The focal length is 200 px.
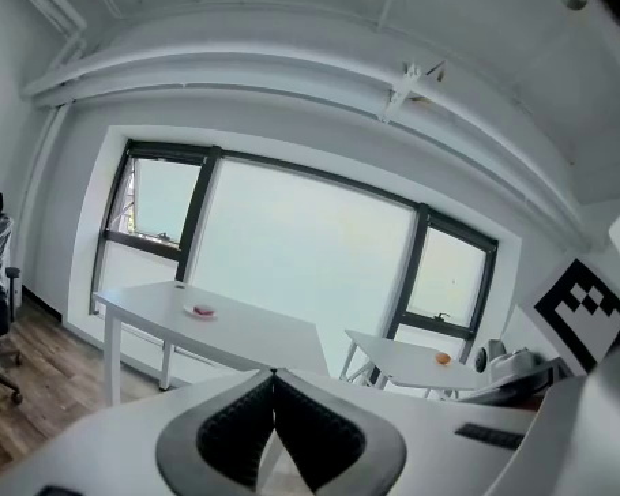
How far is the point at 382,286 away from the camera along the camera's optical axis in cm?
156.4

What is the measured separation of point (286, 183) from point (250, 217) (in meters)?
0.38

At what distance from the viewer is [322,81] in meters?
0.94

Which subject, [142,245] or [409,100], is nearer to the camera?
[409,100]

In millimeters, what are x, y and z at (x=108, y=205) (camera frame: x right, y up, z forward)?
(-1702, 421, 1256)

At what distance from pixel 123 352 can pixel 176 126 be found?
168.4 centimetres

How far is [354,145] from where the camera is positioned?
125.9 cm

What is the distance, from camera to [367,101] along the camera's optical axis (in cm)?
101.1

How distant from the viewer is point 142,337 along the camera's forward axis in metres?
1.27

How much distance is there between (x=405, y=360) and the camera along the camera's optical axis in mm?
945

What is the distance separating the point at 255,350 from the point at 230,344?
8.1 cm

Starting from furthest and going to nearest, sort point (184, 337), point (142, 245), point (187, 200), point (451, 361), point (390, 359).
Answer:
point (187, 200) → point (142, 245) → point (451, 361) → point (390, 359) → point (184, 337)

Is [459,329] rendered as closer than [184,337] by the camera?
No

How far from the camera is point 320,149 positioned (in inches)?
48.39

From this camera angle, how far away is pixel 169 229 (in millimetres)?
1572

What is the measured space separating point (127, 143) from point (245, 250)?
4.870ft

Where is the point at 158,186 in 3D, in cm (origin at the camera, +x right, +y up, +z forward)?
(-131.5, 58.8, 150.3)

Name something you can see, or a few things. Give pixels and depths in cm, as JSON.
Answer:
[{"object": "plate", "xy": [200, 311], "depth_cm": 70.4}]
